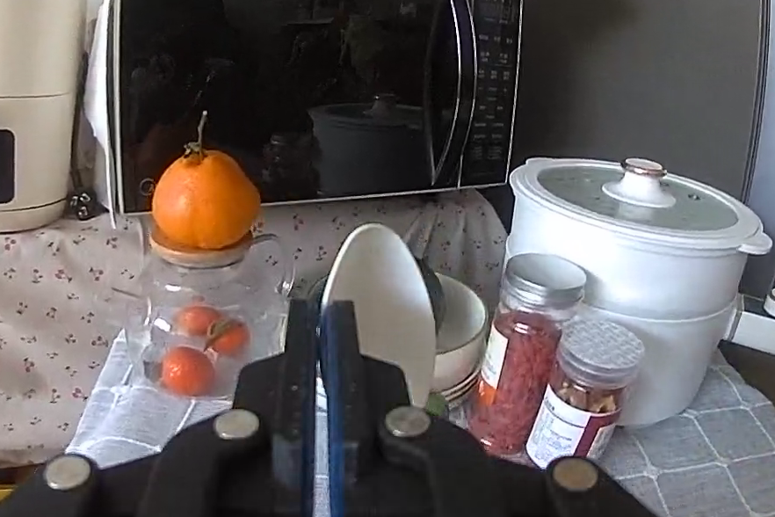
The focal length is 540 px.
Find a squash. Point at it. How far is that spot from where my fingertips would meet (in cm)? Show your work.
Where the fingertips would meet: at (318, 322), depth ≈ 13.1 cm
Squash: at (204, 197), depth ≈ 37.2 cm
Ahead = object depth − fingertip depth = 37.2 − 13.1 = 24.1 cm
Right of the fingertips ≈ -8.0 cm
Down from the fingertips ≈ -2.3 cm
Straight-line distance = √(ahead² + right² + down²) = √(24.1² + (-8.0)² + (-2.3)²) = 25.5 cm
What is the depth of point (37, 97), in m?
0.478
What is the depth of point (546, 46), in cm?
76.4
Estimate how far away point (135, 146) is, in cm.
45.8
